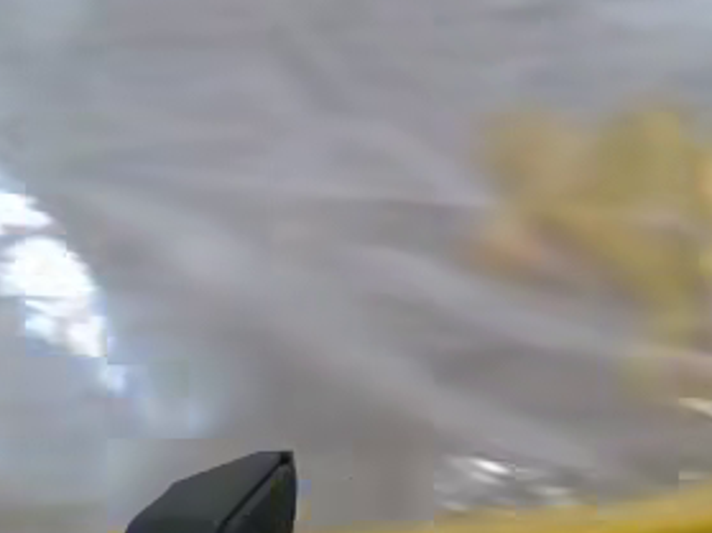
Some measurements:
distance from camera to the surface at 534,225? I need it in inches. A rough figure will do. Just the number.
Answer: 10
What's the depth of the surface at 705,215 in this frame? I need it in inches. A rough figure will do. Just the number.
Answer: 10
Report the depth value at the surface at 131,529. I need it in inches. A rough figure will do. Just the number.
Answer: 3
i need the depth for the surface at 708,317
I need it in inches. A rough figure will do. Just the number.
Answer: 9
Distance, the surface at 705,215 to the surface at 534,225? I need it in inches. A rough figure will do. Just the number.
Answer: 2
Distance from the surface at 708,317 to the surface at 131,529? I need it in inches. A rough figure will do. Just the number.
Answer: 7
